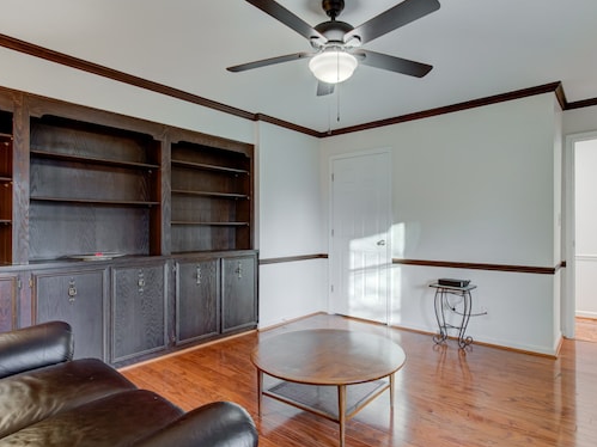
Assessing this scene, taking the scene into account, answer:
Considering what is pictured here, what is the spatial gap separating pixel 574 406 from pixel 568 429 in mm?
346

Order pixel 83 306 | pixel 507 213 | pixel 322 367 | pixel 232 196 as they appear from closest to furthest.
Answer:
pixel 322 367, pixel 83 306, pixel 507 213, pixel 232 196

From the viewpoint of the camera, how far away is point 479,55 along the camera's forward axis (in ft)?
8.83

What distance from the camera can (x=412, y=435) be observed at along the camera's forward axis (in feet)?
6.68

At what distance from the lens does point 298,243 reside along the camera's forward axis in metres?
4.72

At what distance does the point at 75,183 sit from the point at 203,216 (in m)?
1.24

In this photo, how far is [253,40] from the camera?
2.54 metres

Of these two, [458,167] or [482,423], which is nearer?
[482,423]

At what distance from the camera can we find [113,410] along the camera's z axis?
4.93 feet

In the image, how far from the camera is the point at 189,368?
3.10 metres

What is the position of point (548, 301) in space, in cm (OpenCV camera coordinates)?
(224, 70, 319)

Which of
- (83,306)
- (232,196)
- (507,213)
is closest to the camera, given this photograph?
(83,306)

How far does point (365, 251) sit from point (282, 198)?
1213 mm

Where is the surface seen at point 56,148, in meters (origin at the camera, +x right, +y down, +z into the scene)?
(-1.97, -0.61, 3.12)

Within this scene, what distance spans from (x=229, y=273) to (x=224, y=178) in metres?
1.13

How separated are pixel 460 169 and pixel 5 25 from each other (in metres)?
3.84

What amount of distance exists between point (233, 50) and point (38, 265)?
2070 millimetres

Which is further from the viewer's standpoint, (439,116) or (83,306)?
(439,116)

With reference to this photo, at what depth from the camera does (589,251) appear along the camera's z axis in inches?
180

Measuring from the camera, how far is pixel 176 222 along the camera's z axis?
11.7 feet

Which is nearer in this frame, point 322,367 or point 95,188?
point 322,367

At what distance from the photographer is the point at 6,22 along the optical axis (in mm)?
2408

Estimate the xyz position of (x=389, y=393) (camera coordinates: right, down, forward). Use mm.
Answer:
(631, 1179, 2511)
